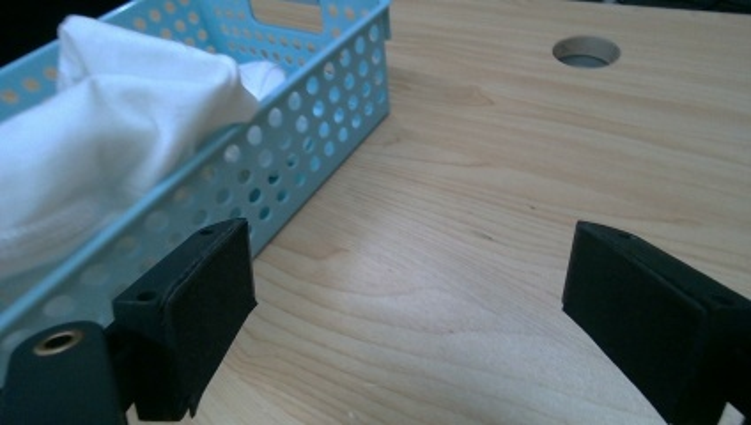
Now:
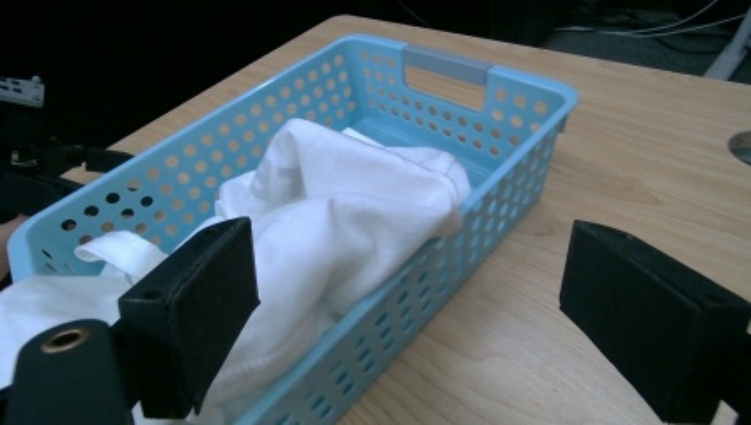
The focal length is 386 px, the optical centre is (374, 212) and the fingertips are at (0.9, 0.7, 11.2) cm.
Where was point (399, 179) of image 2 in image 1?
[182, 65]
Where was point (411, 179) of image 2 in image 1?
[195, 64]
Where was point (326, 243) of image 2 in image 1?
[85, 117]
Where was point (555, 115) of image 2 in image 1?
[372, 12]
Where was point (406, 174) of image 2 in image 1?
[190, 59]
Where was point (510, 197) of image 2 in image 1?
[343, 102]
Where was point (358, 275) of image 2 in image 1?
[144, 161]
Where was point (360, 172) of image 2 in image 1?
[141, 61]
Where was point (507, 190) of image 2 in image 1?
[333, 92]
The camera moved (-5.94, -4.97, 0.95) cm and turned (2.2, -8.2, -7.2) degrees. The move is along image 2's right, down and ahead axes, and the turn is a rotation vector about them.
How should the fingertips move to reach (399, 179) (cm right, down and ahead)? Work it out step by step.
Match in image 1: (182, 65)
Lens distortion: small
With the camera's turn undone = (182, 65) rotated by (-2.2, 8.2, 7.2) degrees = (266, 71)
Disparity in x = 266 - 399 = -133 px
Pixels from centre = 266 - 374 = -108 px
Depth = (focal length × move right - pixels from centre × move ahead) / disparity = (386 × (-5.94) - (-108) × 0.95) / (-133) = (-2292.84 - (-102.6)) / (-133) = -2190.24 / (-133) = 16.5 cm
Right of the camera = (x - centre x) × depth / focal length = (399 - 374) × 16.5 / 386 = 1.1 cm
Down from the camera = (y - centre y) × depth / focal length = (179 - 212) × 16.5 / 386 = -1.4 cm
Offset = (right, down, depth) - fingertips = (1.1, -1.4, 16.5) - (0.9, 0.7, 11.2) = (0.2, -2.1, 5.3) cm
If I closed now, would that point be between the fingertips? no
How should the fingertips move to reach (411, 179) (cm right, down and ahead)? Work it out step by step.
Match in image 1: (195, 64)
Lens distortion: small
With the camera's turn undone = (195, 64) rotated by (-2.2, 8.2, 7.2) degrees = (278, 71)
Disparity in x = 278 - 411 = -133 px
Pixels from centre = 278 - 374 = -96 px
Depth = (focal length × move right - pixels from centre × move ahead) / disparity = (386 × (-5.94) - (-96) × 0.95) / (-133) = (-2292.84 - (-91.2)) / (-133) = -2201.64 / (-133) = 16.6 cm
Right of the camera = (x - centre x) × depth / focal length = (411 - 374) × 16.6 / 386 = 1.6 cm
Down from the camera = (y - centre y) × depth / focal length = (179 - 212) × 16.6 / 386 = -1.4 cm
Offset = (right, down, depth) - fingertips = (1.6, -1.4, 16.6) - (0.9, 0.7, 11.2) = (0.7, -2.1, 5.4) cm
If I closed now, would that point be between the fingertips? no
